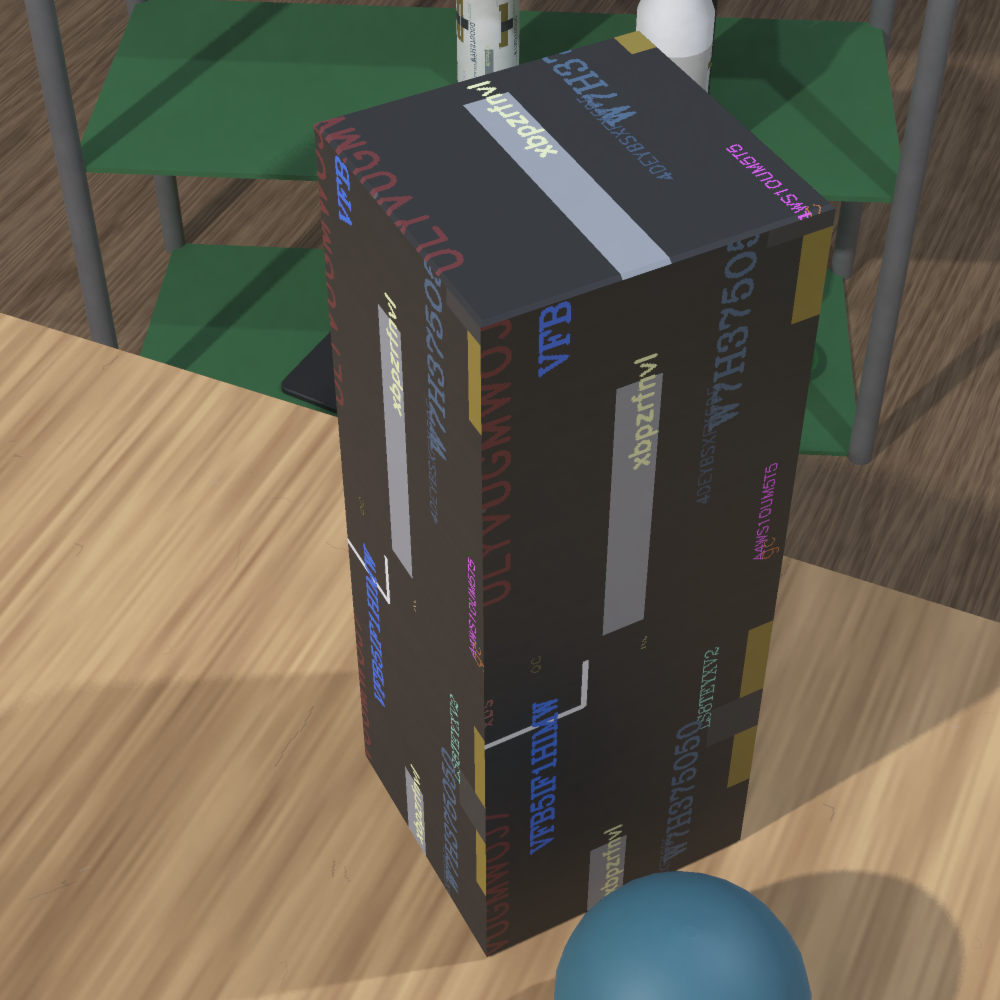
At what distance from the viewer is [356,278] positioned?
371 mm

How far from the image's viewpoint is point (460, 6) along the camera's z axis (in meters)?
1.569

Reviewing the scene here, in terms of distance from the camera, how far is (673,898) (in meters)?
0.405

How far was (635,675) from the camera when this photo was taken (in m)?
0.410

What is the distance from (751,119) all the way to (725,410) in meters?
1.280

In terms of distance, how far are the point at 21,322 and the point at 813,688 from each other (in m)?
0.292

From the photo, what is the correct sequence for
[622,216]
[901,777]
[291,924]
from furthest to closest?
[901,777] > [291,924] > [622,216]

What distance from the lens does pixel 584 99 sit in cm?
36.8

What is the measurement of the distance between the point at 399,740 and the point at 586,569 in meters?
0.106

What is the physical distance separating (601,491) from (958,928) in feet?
0.570

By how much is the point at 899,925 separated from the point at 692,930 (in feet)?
0.293

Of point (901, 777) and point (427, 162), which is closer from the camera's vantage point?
point (427, 162)

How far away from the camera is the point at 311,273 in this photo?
1.902 m

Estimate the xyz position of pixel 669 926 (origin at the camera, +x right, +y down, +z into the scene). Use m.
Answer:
(0.036, 0.090, 0.399)

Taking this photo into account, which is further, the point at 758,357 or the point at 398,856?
the point at 398,856

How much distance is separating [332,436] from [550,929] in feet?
0.623

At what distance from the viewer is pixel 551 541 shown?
36.6 centimetres

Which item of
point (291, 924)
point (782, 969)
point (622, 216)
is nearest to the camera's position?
point (622, 216)

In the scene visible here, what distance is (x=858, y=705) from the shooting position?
1.686 feet

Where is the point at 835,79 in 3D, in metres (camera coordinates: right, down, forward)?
(0.292, -0.366, 1.642)

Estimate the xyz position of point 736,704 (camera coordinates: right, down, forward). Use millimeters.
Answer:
(55, 47, 438)

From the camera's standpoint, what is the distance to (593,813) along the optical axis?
1.438 ft

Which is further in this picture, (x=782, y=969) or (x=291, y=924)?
(x=291, y=924)
